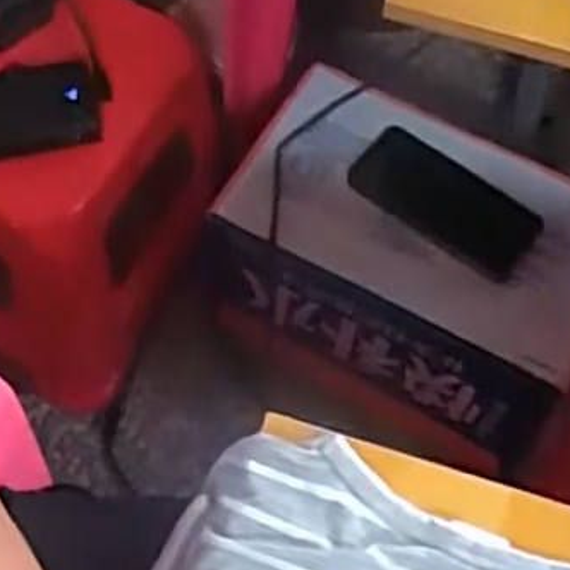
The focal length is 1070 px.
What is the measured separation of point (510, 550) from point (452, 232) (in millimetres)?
502

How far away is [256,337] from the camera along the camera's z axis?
100.3cm

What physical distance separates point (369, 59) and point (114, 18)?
1.368 feet

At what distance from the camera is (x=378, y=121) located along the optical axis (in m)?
0.957

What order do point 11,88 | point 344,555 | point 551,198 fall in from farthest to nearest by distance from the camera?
1. point 551,198
2. point 11,88
3. point 344,555

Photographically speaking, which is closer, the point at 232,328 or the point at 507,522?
the point at 507,522

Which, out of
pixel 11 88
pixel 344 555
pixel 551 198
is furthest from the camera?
pixel 551 198

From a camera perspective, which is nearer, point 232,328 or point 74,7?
point 74,7

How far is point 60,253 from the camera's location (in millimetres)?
829

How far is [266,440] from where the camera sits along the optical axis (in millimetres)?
460

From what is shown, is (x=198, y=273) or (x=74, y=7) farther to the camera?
(x=198, y=273)

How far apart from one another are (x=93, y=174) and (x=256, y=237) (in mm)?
154

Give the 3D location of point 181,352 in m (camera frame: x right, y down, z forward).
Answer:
(-0.099, 0.064, 1.024)

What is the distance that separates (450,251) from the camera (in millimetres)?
915

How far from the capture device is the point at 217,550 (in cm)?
44.5

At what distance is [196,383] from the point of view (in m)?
1.032

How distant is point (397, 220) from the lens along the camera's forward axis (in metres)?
0.931

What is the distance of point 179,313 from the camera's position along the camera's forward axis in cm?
101.1

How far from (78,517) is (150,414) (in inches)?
20.43

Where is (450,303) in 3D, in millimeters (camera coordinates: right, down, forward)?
(136, 14, 886)

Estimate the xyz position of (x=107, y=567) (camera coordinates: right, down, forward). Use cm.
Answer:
(-8.1, 12.9, 49.8)

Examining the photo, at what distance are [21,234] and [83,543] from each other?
0.368 meters

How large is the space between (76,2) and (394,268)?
1.137 ft
